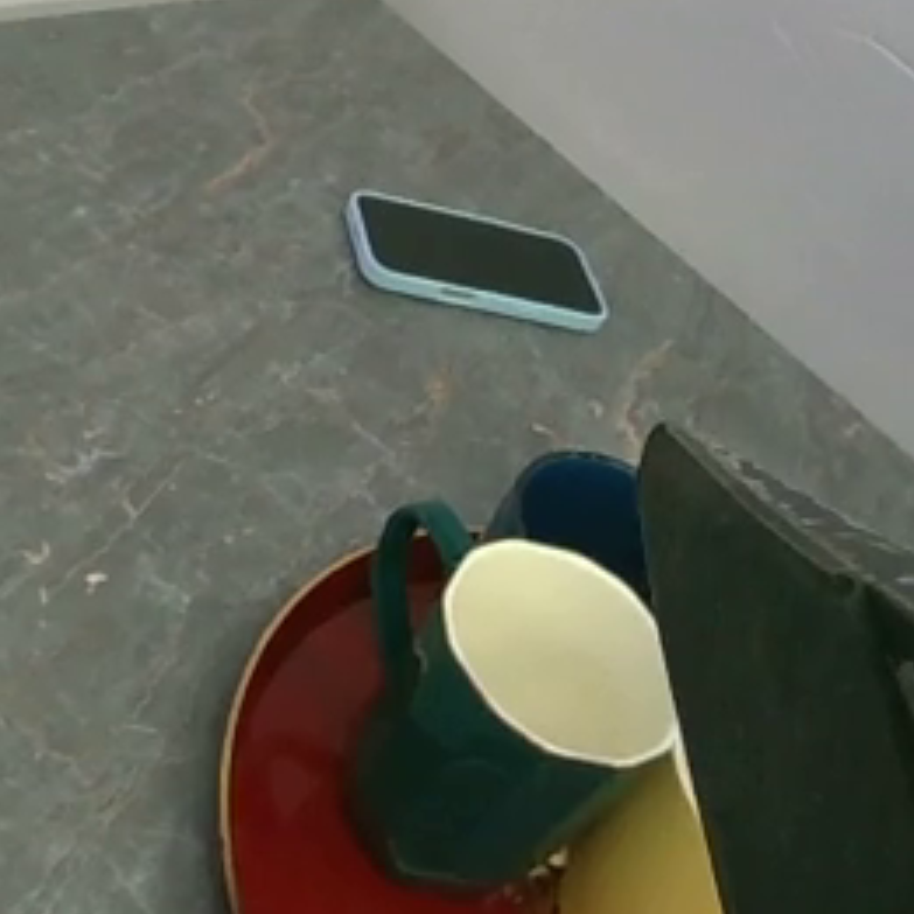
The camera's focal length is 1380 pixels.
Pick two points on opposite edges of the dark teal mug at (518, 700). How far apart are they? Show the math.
Actual span ≈ 11.2 cm
Edge pixels: (499, 885), (535, 544)
Apparent span = sqrt((535 - 499)^2 + (885 - 544)^2) = 343 px
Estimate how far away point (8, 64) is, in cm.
77.5
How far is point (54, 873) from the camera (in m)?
0.440
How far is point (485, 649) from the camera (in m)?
0.419
